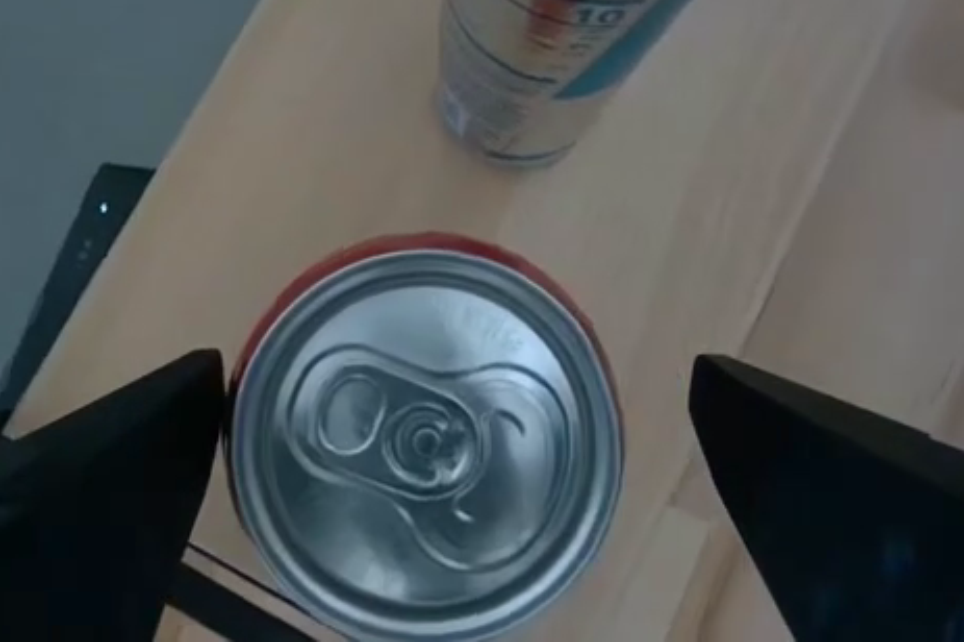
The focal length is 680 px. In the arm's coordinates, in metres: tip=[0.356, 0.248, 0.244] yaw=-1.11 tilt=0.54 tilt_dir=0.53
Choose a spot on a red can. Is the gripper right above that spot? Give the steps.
Red can: at (421, 445)
Spot straight below the gripper: (477, 391)
Offset right in the image: about -0.009 m
Offset up in the image: about -0.008 m
Image right, in the arm's axes = (cos(yaw), sin(yaw)) = (cos(-1.11), sin(-1.11)) = (0.445, -0.896)
Image up, in the arm's axes = (-sin(yaw), cos(yaw)) = (0.896, 0.445)
Move = offset right * image right + offset up * image up = -0.009 * (0.445, -0.896) + (-0.008) * (0.896, 0.445) = (-0.011, 0.005) m
Goal = tip + move = (0.356, 0.248) + (-0.011, 0.005) = (0.345, 0.253) m
Length of the move = sqrt((-0.011)^2 + 0.005^2) = 0.012 m
Lined up (within 0.02 m)? 0.012 < 0.02, so yes
